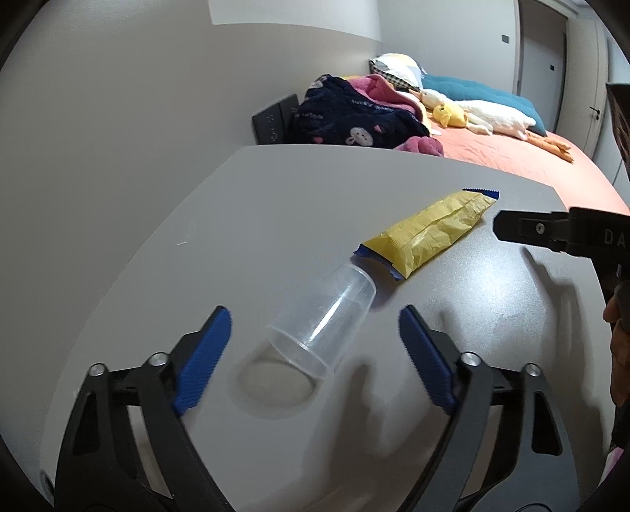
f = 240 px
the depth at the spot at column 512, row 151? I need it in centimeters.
86.9 cm
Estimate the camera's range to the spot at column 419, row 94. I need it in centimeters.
122.8 cm
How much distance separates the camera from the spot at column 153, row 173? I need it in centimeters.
22.2 cm
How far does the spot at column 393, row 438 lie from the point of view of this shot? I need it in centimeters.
9.4 cm
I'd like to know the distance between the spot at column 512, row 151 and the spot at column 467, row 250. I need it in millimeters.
1233 mm
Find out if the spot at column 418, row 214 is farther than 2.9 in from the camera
yes
